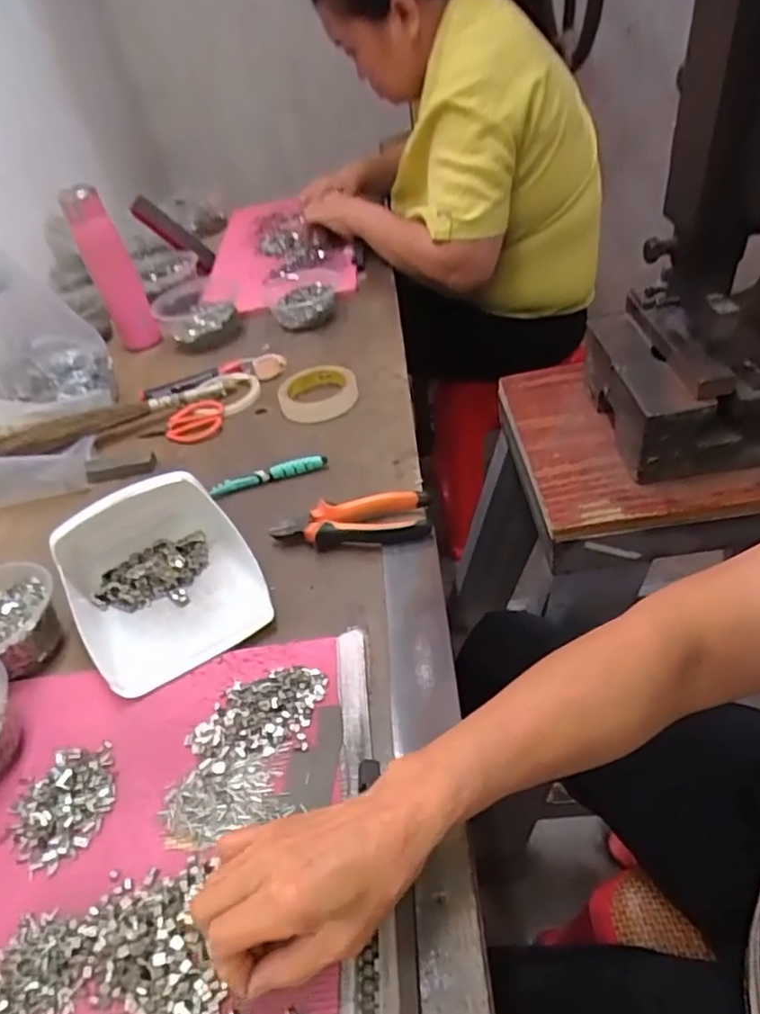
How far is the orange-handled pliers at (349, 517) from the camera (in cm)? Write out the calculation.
Opposite edges: (269, 533), (428, 511)
Real size across the view ~ 15.2 cm
Size in the image = sqrt((428 - 269)**2 + (533 - 511)**2) = 161 px
Focal length ~ 620 px
Depth = focal length * real size / size in the image = 620 * 15.2 / 161 = 58.5 cm
